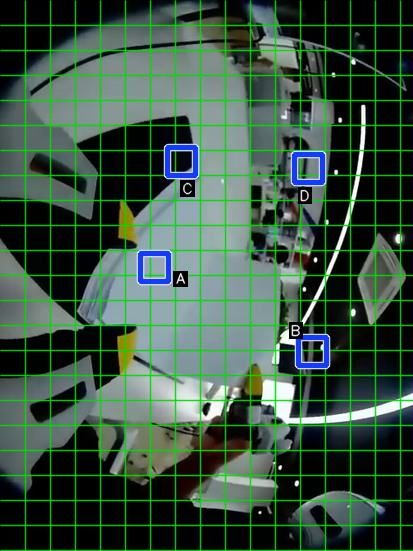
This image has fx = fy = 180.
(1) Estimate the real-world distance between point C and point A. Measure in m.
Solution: ~0.17 meters
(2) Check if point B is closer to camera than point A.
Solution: no
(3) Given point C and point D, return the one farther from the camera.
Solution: point D
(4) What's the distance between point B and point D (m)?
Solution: ~5.21 meters
